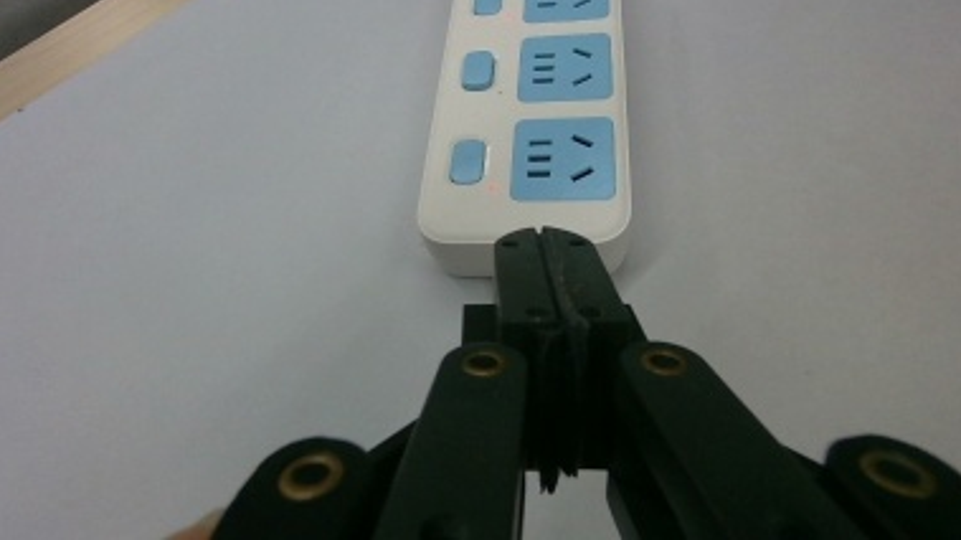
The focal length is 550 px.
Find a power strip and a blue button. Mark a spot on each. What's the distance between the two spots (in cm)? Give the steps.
Power strip: at (526, 168), depth ≈ 18.7 cm
Blue button: at (470, 150), depth ≈ 19.5 cm
Difference across the image ≈ 2.1 cm
Depth difference = 19.5 − 18.7 = 0.8 cm
Distance = √(difference across the image² + depth difference²) = √(2.1² + 0.8²) = 2.2 cm
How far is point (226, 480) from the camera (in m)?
0.177
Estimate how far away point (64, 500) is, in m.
0.181
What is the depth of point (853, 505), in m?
0.054
